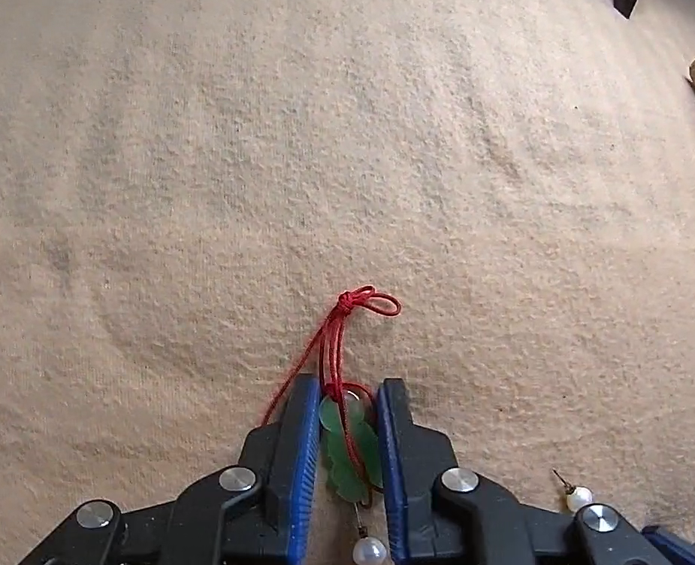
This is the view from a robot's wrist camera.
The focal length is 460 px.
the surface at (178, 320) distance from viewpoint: 5 inches
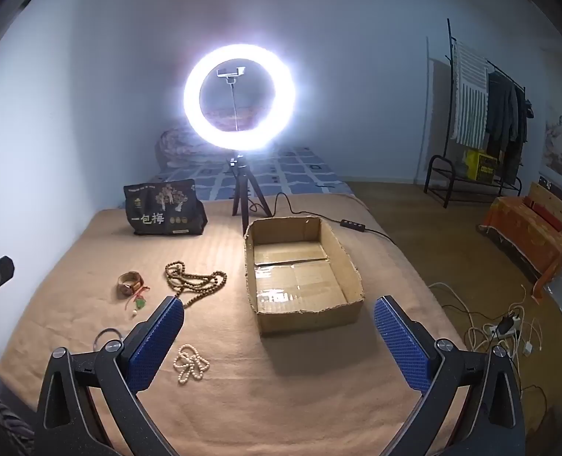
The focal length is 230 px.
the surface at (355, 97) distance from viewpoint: 62 inches
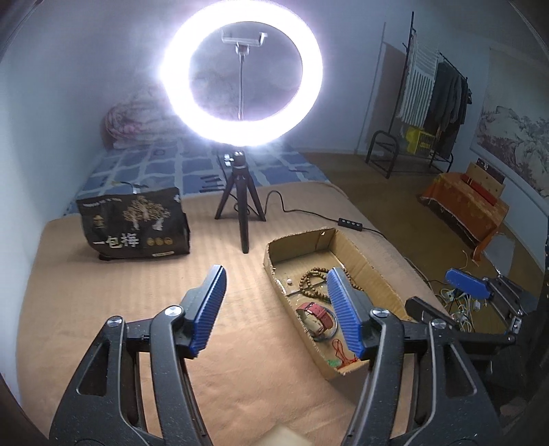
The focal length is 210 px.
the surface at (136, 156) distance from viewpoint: 31 inches
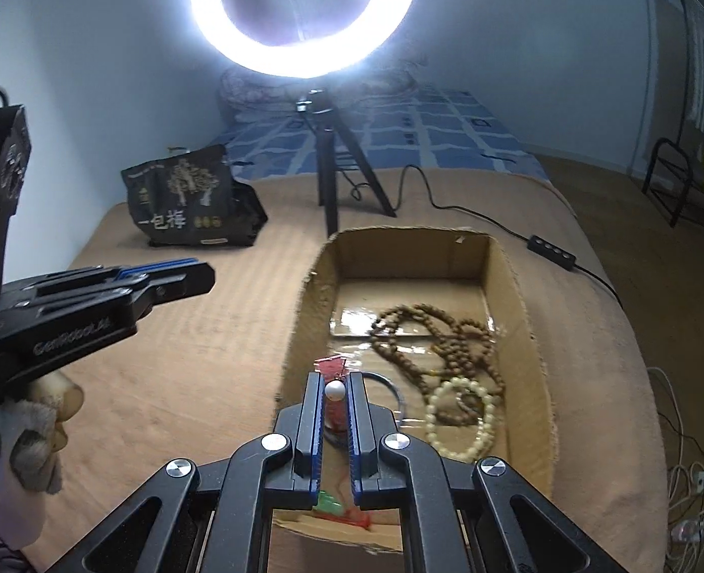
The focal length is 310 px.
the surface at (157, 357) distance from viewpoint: 12 inches
